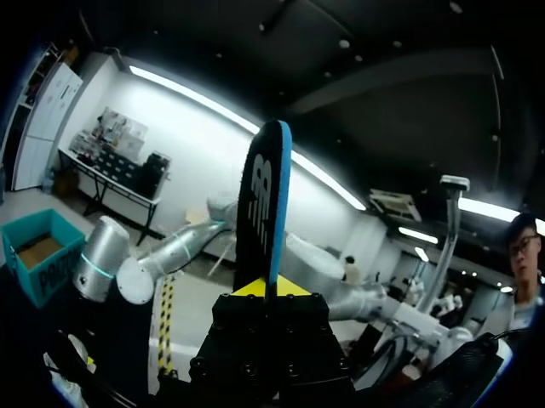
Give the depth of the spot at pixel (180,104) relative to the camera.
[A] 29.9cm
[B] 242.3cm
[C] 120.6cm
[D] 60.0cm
[B]
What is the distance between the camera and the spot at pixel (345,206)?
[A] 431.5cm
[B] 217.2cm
[A]
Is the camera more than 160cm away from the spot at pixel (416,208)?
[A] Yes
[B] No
[A]
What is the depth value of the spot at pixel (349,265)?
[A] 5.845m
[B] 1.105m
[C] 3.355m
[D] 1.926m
[C]
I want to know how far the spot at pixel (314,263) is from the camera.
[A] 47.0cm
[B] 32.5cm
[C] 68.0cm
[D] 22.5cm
[B]
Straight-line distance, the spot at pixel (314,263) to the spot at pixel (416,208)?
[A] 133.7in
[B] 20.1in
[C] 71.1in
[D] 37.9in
[A]
